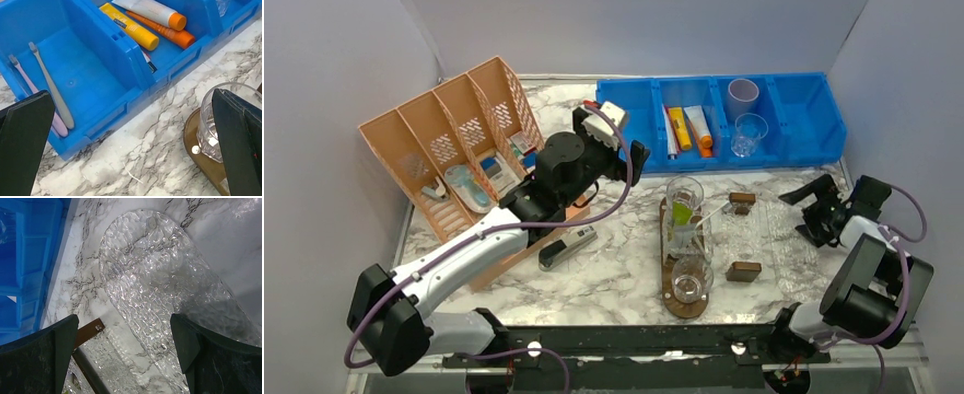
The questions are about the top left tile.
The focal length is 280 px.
Robot, how far are your fingertips from the blue bin @ 93,39? 320 mm
